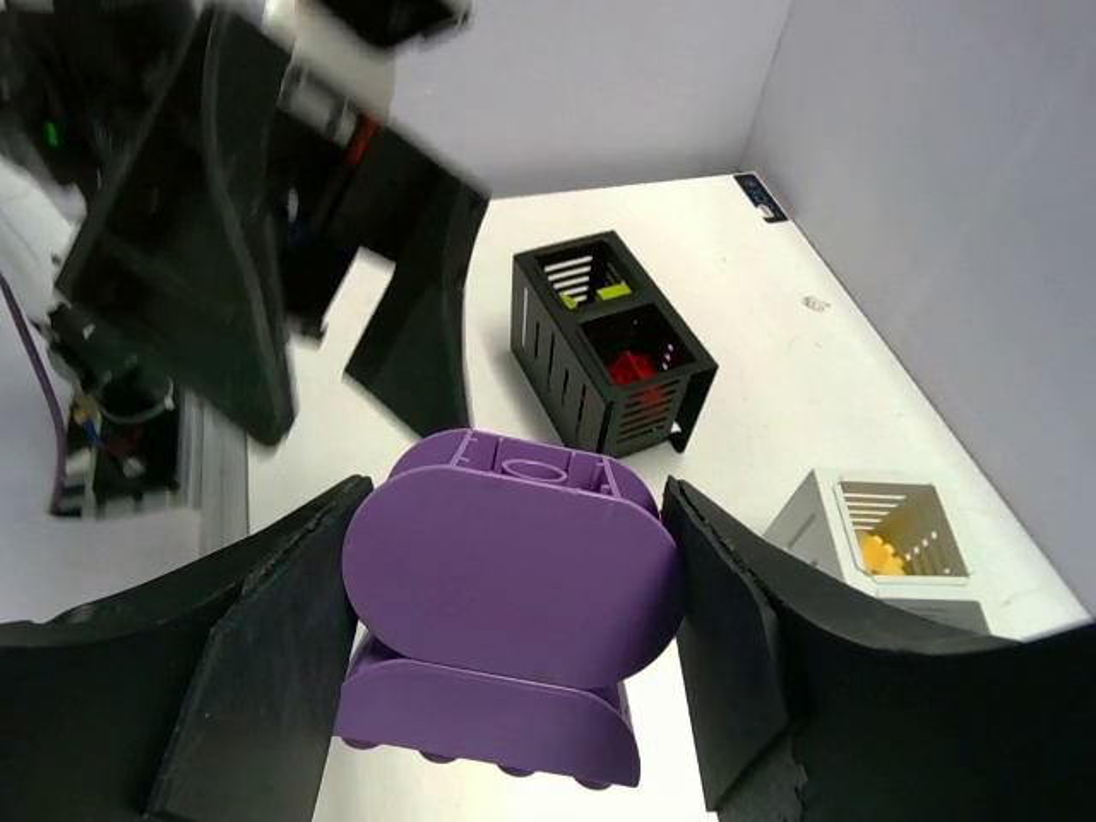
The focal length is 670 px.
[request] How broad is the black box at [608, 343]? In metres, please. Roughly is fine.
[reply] Best guess: 0.16 metres.
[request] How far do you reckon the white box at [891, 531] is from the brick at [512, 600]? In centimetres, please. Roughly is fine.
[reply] Around 51 centimetres.
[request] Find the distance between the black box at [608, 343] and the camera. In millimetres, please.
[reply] That's 616 millimetres.
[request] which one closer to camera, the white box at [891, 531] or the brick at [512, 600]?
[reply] The brick.
